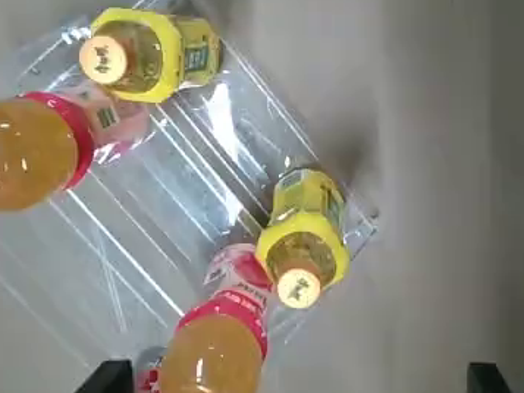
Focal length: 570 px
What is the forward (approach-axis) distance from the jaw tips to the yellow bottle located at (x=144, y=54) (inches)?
Around 8 inches forward.

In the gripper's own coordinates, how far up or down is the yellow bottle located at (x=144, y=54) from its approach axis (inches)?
It's 4 inches up.

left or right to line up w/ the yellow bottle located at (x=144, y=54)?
Confirmed: left.

